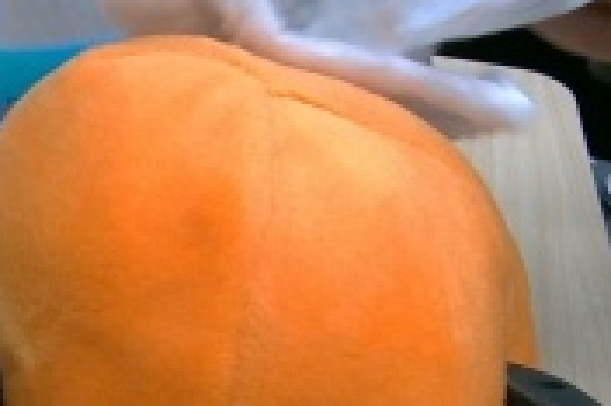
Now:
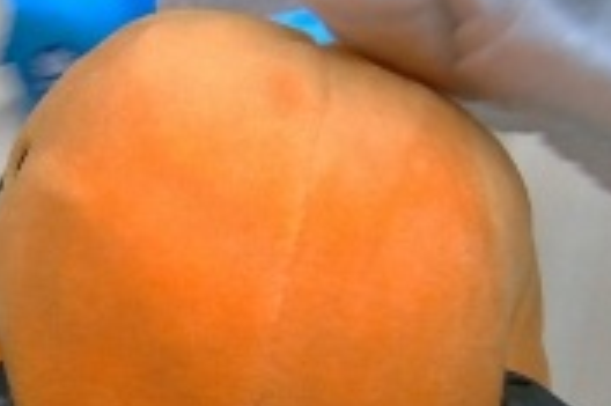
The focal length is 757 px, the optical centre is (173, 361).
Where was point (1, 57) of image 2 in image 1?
out of view
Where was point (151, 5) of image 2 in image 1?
out of view
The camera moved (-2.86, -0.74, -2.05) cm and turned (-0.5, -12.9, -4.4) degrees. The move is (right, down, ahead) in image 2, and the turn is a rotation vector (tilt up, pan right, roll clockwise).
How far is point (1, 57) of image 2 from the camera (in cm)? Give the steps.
In image 1: out of view, so can't triangulate
Depth ≈ 35.3 cm
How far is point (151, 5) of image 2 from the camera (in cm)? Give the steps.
In image 1: out of view, so can't triangulate
Depth ≈ 31.1 cm
